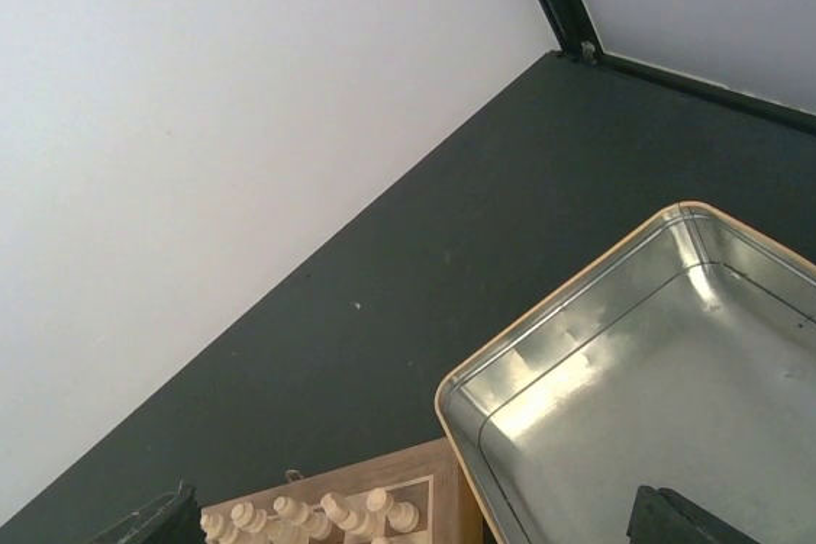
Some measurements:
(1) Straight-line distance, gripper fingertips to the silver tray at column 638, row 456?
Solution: 23.9 centimetres
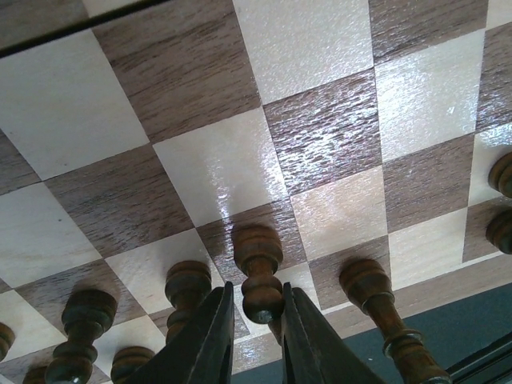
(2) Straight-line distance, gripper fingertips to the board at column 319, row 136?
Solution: 5.3 centimetres
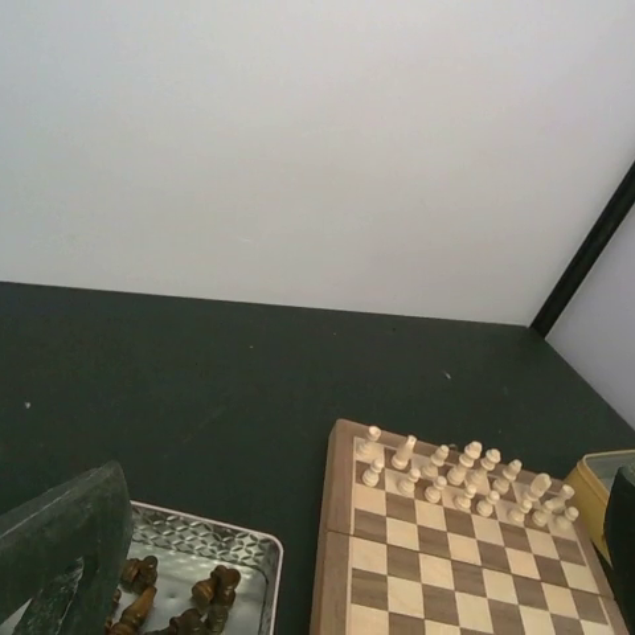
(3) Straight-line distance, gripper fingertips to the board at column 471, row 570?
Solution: 41.7 centimetres
